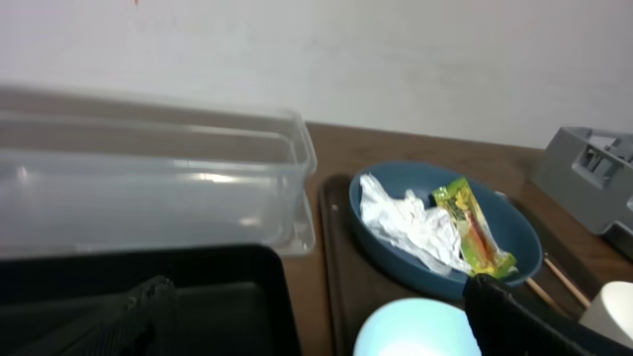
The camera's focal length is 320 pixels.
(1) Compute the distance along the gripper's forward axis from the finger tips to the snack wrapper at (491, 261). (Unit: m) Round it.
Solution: ~0.19m
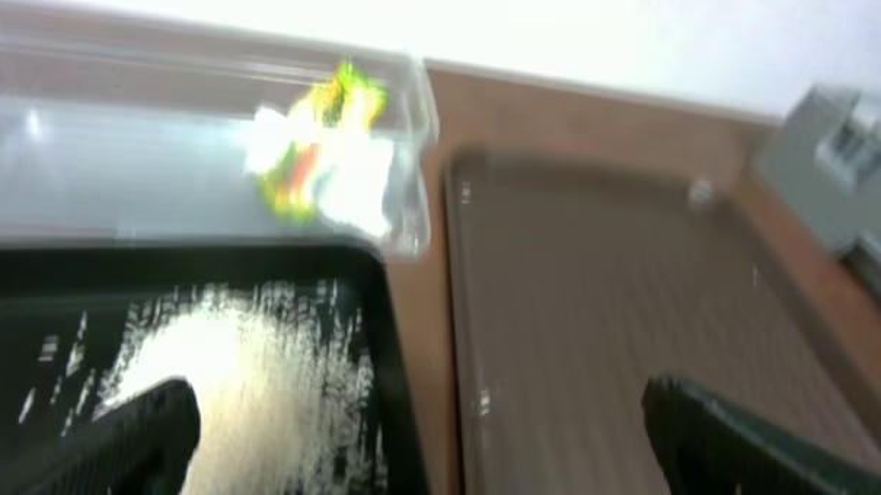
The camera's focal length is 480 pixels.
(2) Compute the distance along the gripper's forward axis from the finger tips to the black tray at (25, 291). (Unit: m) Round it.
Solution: ~0.16m
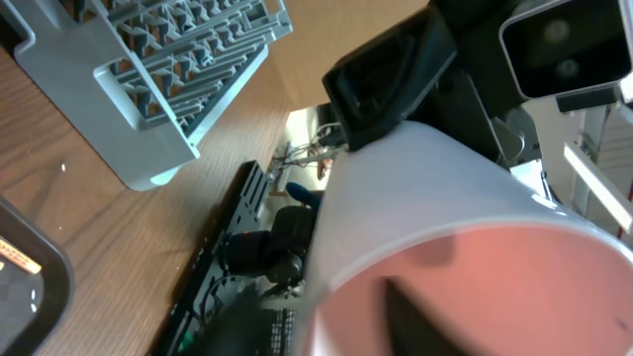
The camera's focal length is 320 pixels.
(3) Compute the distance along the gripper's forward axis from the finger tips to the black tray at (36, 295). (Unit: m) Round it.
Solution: ~0.12m
